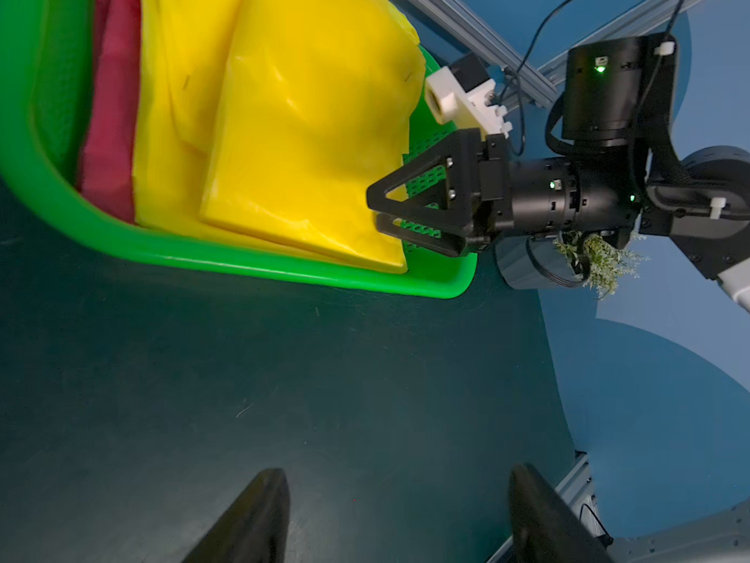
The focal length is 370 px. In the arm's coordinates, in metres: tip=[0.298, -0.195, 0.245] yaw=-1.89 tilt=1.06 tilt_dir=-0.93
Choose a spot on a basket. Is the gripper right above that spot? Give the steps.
Basket: pixel (35, 64)
Going straight down, the gripper lands at: (161, 410)
Offset right in the image ≈ -0.100 m
Offset up in the image ≈ 0.147 m
Image right, in the arm's axes = (cos(yaw), sin(yaw)) = (cos(-1.89), sin(-1.89)) = (-0.314, -0.949)
Image up, in the arm's axes = (-sin(yaw), cos(yaw)) = (0.949, -0.314)
Move = offset right · image right + offset up · image up = -0.100 · (-0.314, -0.949) + 0.147 · (0.949, -0.314) = (0.171, 0.049) m
Target = tip + move = (0.298, -0.195) + (0.171, 0.049) = (0.469, -0.146) m
Distance to move = √(0.171² + 0.049²) = 0.178 m
Lined up (within 0.02 m)? 0.178 ≥ 0.02, so no
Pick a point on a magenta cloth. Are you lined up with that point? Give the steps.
Magenta cloth: pixel (104, 166)
Going straight down, the gripper lands at: (161, 410)
Offset right in the image ≈ -0.065 m
Offset up in the image ≈ 0.136 m
Image right, in the arm's axes = (cos(yaw), sin(yaw)) = (cos(-1.89), sin(-1.89)) = (-0.314, -0.949)
Image up, in the arm's axes = (-sin(yaw), cos(yaw)) = (0.949, -0.314)
Move = offset right · image right + offset up · image up = -0.065 · (-0.314, -0.949) + 0.136 · (0.949, -0.314) = (0.149, 0.019) m
Target = tip + move = (0.298, -0.195) + (0.149, 0.019) = (0.447, -0.176) m
Distance to move = √(0.149² + 0.019²) = 0.150 m
Lined up (within 0.02 m)? 0.150 ≥ 0.02, so no
